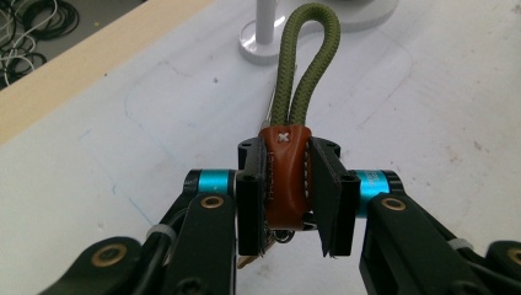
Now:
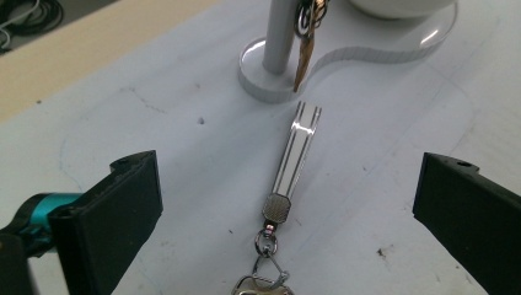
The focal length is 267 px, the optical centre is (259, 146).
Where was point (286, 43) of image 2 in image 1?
[269, 21]
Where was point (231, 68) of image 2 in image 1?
[233, 43]
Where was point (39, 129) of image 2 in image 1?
[109, 92]
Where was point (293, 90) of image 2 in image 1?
[278, 53]
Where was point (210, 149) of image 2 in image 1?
[223, 98]
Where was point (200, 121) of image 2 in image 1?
[215, 80]
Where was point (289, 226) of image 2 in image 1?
hidden
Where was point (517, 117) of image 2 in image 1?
[445, 65]
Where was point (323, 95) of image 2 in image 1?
[300, 58]
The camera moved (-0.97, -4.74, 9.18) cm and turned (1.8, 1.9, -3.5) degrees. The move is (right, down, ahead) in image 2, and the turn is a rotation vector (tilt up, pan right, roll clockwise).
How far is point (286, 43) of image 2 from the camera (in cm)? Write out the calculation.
Same point in image 1: (269, 21)
Lens distortion: small
With the camera's turn undone = (269, 21) rotated by (-1.8, -1.9, 3.5) degrees = (267, 32)
Parallax in x = 267 - 286 = -19 px
Pixels from centre = 267 - 259 = 8 px
Depth = (focal length × move right - pixels from centre × move ahead) / parallax = (267 × (-0.97) - 8 × 9.18) / (-19) = (-258.99 - 73.44) / (-19) = -332.43 / (-19) = 17.5 cm
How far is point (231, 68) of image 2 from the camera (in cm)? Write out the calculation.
Same point in image 1: (233, 43)
Lens distortion: small
With the camera's turn undone = (233, 43) rotated by (-1.8, -1.9, 3.5) degrees = (230, 51)
Parallax in y = 51 - 68 = -17 px
Pixels from centre = 51 - 146 = -95 px
Depth = (focal length × move down - pixels from centre × move ahead) / parallax = (267 × (-4.74) - (-95) × 9.18) / (-17) = (-1265.58 - (-872.1)) / (-17) = -393.48 / (-17) = 23.1 cm
